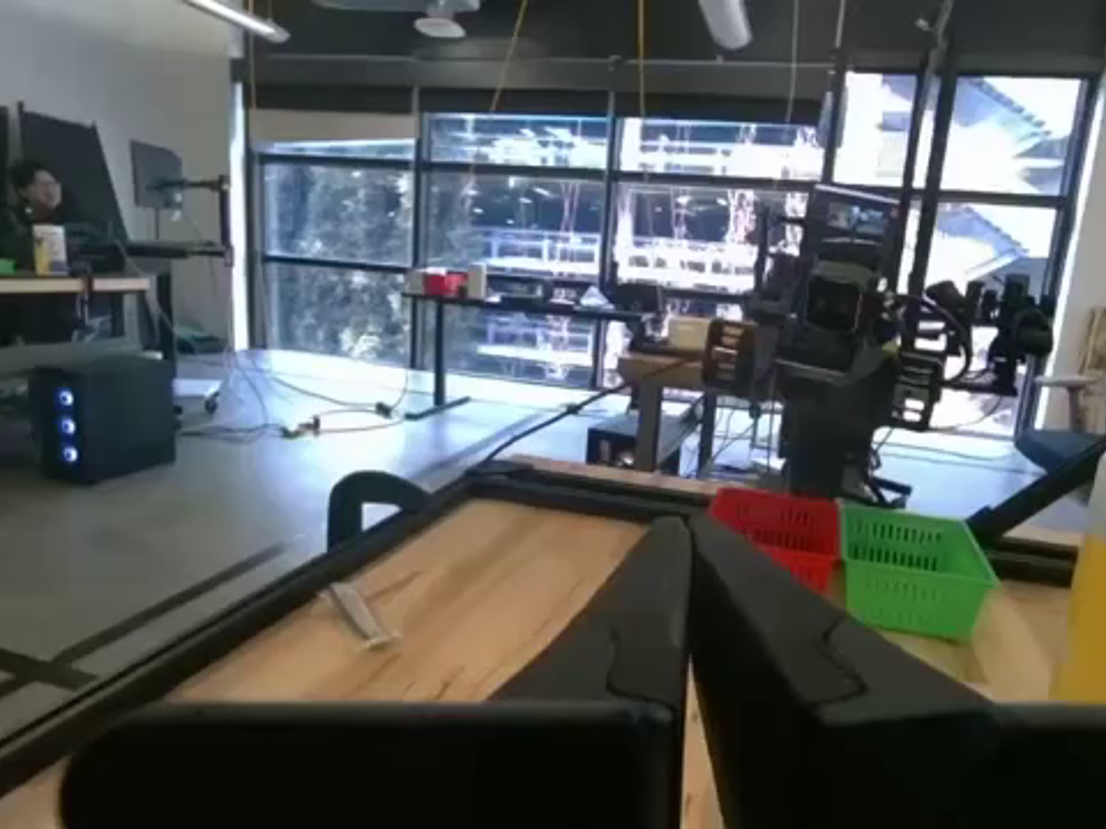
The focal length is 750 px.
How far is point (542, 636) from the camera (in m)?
0.537
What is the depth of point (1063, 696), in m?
0.275
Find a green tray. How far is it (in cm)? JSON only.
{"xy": [918, 574], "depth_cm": 56.4}
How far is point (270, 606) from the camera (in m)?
0.526
